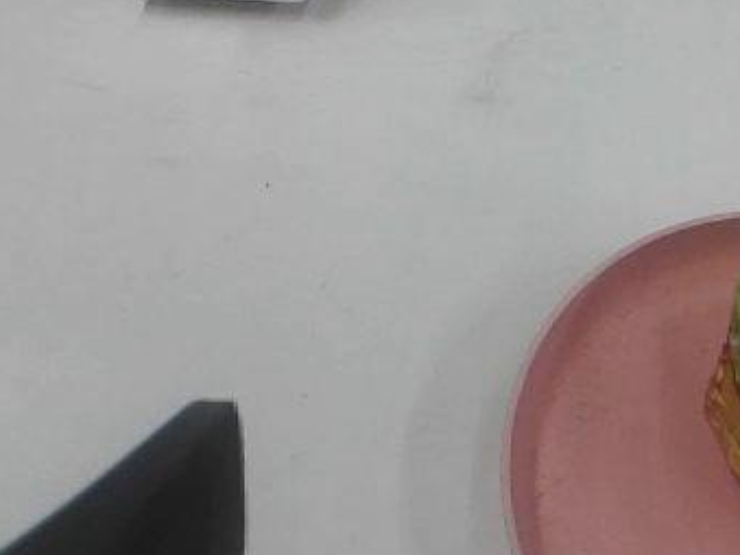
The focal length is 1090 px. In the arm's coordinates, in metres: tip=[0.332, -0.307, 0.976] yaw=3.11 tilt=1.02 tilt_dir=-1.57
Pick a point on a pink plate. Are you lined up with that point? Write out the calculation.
Pink plate: at (618, 518)
Spot straight below the gripper: below the picture
Gap right in the picture ≈ 0.025 m
Gap up in the picture ≈ 0.081 m
Picture right, in the arm's axes = (cos(yaw), sin(yaw)) = (cos(3.11), sin(3.11)) = (-1.000, 0.032)
Picture up, in the arm's axes = (-sin(yaw), cos(yaw)) = (-0.032, -1.000)
Move = gap right * picture right + gap up * picture up = 0.025 * (-1.000, 0.032) + 0.081 * (-0.032, -1.000) = (-0.028, -0.080) m
New position = tip + move = (0.332, -0.307) + (-0.028, -0.080) = (0.304, -0.387) m
Distance to move = sqrt((-0.028)^2 + (-0.080)^2) = 0.085 m
Lined up (within 0.02 m)? 0.085 >= 0.02, so no
